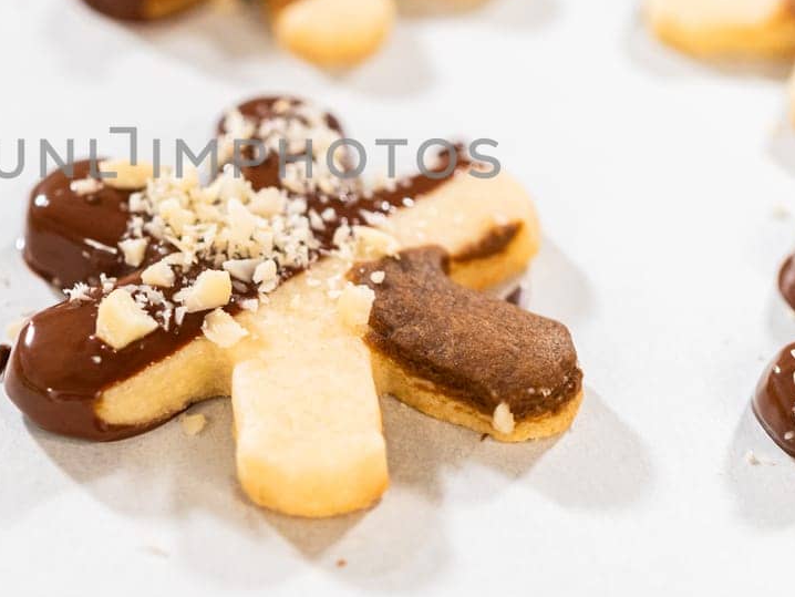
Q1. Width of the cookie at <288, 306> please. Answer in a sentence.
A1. The width of the cookie at <288, 306> is 0.073 m.

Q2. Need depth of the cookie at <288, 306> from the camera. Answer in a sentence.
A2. The camera is separated from the cookie at <288, 306> by 0.357 m.

